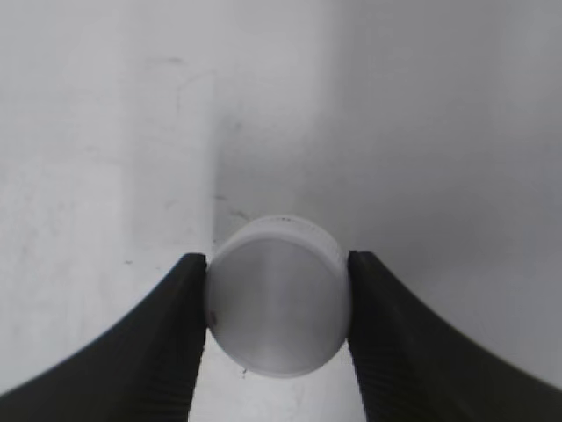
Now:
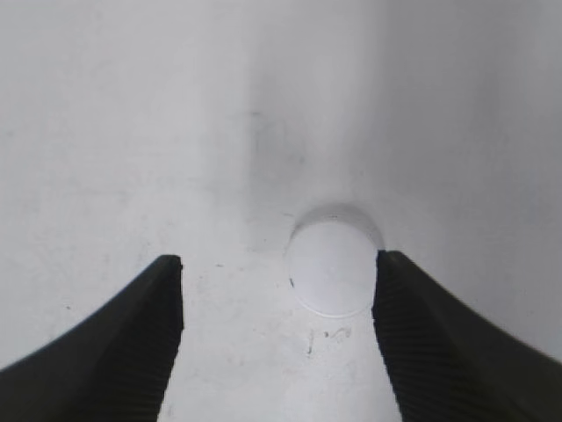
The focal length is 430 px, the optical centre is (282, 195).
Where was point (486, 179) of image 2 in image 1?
[479, 154]
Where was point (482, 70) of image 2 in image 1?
[483, 0]
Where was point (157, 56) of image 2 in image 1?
out of view
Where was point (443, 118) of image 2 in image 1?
[426, 67]
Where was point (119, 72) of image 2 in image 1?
out of view
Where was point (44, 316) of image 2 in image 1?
out of view
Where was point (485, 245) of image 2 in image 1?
[472, 241]
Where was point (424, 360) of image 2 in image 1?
on the gripper
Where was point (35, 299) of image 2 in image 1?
out of view
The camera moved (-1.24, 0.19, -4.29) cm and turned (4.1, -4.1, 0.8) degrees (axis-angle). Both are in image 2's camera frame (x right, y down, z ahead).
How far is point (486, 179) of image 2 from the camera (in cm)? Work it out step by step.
Match in image 1: (479, 154)
Lens distortion: small
Corrected for the turn = (479, 154) rotated by (-4.1, 4.1, -0.8) degrees = (516, 181)
Disparity in x = 516 - 486 = 30 px
Pixels from centre = 516 - 282 = 234 px
Depth = (focal length * move right - pixels from centre * move ahead) / disparity = (430 * (-1.24) - 234 * (-4.29)) / 30 = (-533.2 - (-1003.86)) / 30 = 470.66 / 30 = 15.7 cm
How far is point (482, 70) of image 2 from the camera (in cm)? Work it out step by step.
Match in image 1: (483, 0)
Lens distortion: small
Corrected for the turn = (483, 0) rotated by (-4.1, 4.1, -0.8) degrees = (512, 27)
Disparity in y = 27 - 70 = -43 px
Pixels from centre = 27 - 195 = -168 px
Depth = (focal length * move down - pixels from centre * move ahead) / disparity = (430 * 0.19 - (-168) * (-4.29)) / (-43) = (81.7 - 720.72) / (-43) = -639.02 / (-43) = 14.9 cm
